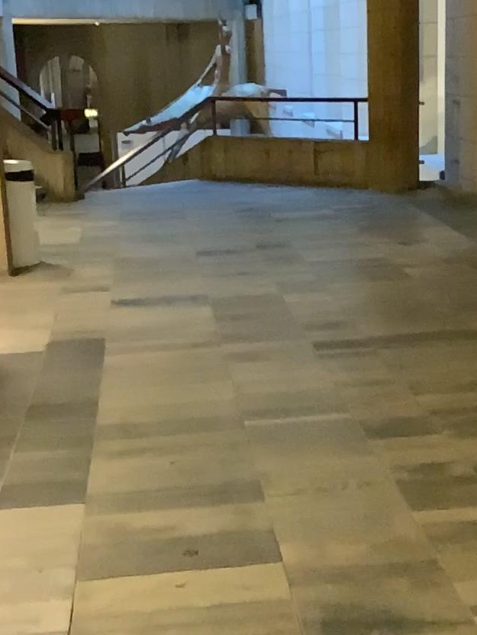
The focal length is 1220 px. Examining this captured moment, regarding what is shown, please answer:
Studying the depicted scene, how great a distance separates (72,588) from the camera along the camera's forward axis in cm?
345

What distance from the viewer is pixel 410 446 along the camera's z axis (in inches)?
178

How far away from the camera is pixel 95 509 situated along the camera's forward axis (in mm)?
4056

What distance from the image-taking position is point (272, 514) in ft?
12.9
